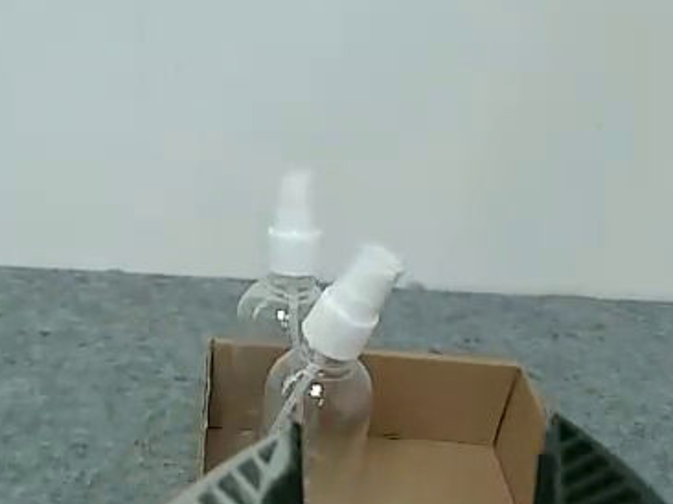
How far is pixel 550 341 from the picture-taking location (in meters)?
0.55

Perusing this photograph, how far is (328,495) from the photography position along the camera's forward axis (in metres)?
0.33

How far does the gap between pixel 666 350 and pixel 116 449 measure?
1.241ft

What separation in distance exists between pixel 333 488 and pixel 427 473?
0.09 metres

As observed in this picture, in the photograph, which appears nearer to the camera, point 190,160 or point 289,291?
point 289,291

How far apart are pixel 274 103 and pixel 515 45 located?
154 millimetres

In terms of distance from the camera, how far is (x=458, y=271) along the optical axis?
0.59 meters

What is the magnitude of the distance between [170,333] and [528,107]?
0.27 metres

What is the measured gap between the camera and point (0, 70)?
471 mm

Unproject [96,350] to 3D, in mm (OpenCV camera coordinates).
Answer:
(-129, 54, 458)

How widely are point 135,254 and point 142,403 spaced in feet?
0.44

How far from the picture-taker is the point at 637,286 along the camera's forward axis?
62.6 centimetres

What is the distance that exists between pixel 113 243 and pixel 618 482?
456 mm

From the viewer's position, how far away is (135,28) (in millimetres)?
473

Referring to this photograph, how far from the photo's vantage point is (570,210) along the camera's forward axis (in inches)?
22.92

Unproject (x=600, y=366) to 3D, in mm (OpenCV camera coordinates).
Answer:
(173, 75, 531)

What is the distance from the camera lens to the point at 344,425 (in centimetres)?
31.3

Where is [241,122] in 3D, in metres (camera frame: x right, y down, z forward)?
(-0.056, -0.077, 0.509)

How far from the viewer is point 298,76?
502 mm

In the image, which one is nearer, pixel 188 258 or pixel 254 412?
pixel 254 412

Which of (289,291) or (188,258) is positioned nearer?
(289,291)
